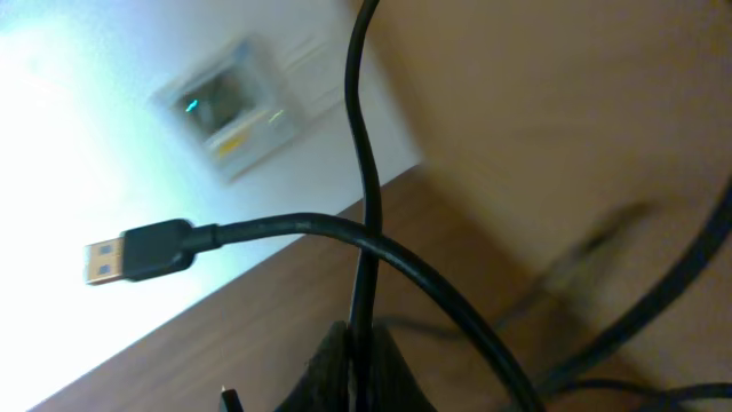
**Tell me the distance from the camera to the spot at (492, 40). I need it in millimetres.**
239 millimeters

**Where along the depth axis is the spot at (614, 145), counting from the camera in millimetres?**
187 millimeters

**From the camera's viewpoint, is the spot at (252, 156) closer in than the spot at (669, 116)? (Y/N)**
N

**Check: the spot at (223, 115) nearer than 180 millimeters to camera? (Y/N)**
N

**i need the depth for the spot at (17, 134)
I need it in millimetres.**
380 millimeters

**What's the depth of the spot at (24, 224) in this frame in millimetres?**
422 millimeters

